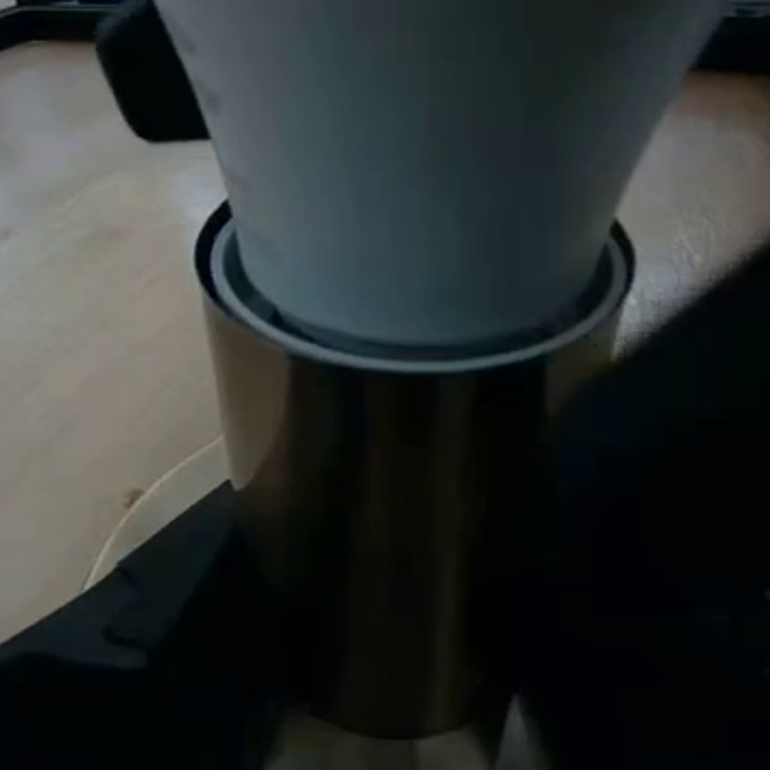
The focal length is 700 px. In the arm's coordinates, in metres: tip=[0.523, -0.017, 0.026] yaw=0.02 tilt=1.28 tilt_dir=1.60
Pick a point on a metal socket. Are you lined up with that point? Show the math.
Metal socket: at (383, 559)
Spot straight below the gripper: (381, 622)
Error right in the image ≈ -0.004 m
Error up in the image ≈ -0.028 m, after correcting for the viewing angle (in raw pixels, the point is above the landing spot)
Image right, in the arm's axes = (cos(yaw), sin(yaw)) = (cos(0.02), sin(0.02)) = (1.000, 0.020)
Image up, in the arm's axes = (-sin(yaw), cos(yaw)) = (-0.020, 1.000)
Move = error right × image right + error up × image up = -0.004 × (1.000, 0.020) + (-0.028) × (-0.020, 1.000) = (-0.003, -0.028) m
Goal = tip + move = (0.523, -0.017) + (-0.003, -0.028) = (0.520, -0.045) m
Distance to move = √((-0.003)² + (-0.028)²) = 0.028 m
Lined up (within 0.02 m)? 0.028 ≥ 0.02, so no
